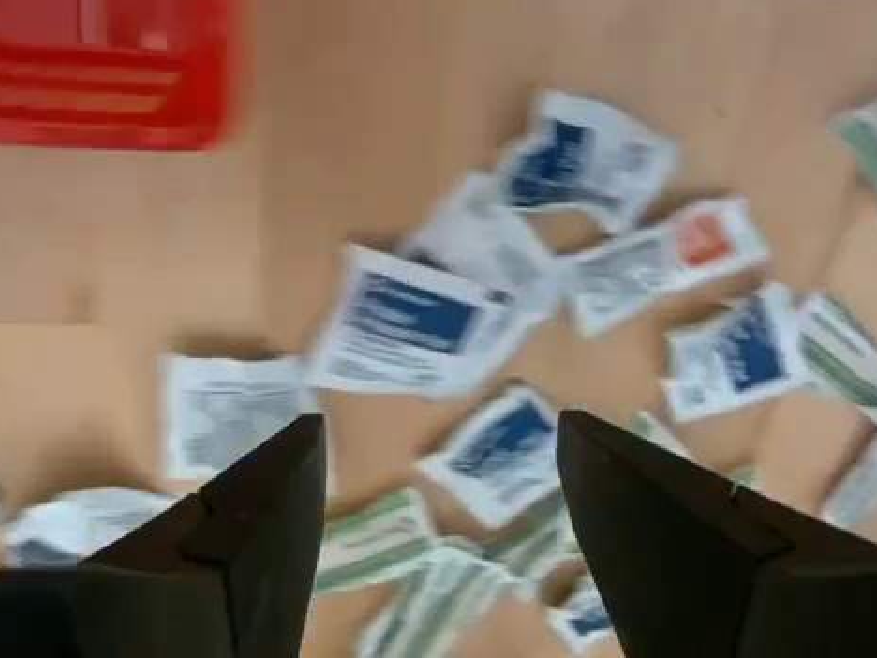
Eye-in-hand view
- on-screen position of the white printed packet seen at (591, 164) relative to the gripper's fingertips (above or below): Above.
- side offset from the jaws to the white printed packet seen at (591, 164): Right: 51 millimeters.
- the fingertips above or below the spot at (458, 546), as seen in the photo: Above.
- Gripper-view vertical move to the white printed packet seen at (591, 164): Up.
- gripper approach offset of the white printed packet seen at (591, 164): 86 millimeters.
